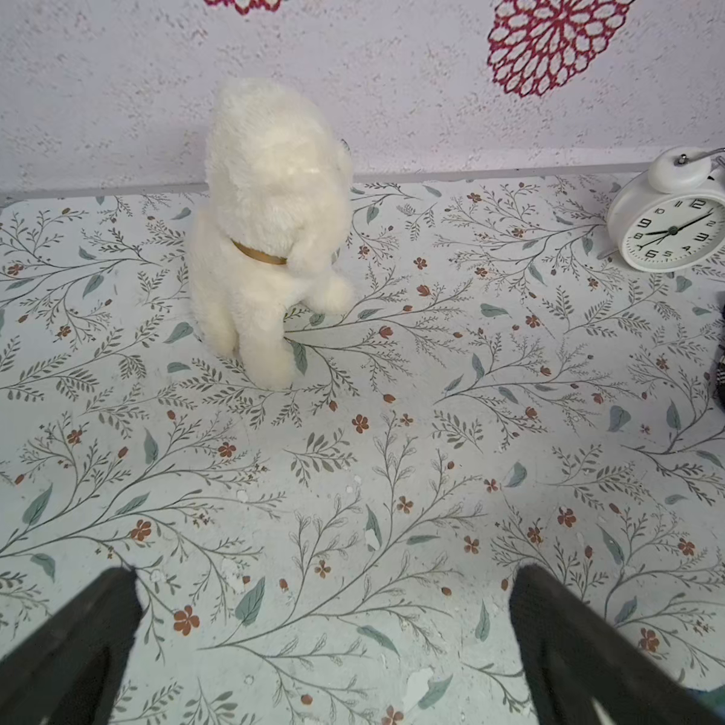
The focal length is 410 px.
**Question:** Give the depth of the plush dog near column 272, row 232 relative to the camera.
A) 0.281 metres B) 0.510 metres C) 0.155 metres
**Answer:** A

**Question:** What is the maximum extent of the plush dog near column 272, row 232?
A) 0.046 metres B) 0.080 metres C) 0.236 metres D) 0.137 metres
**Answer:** C

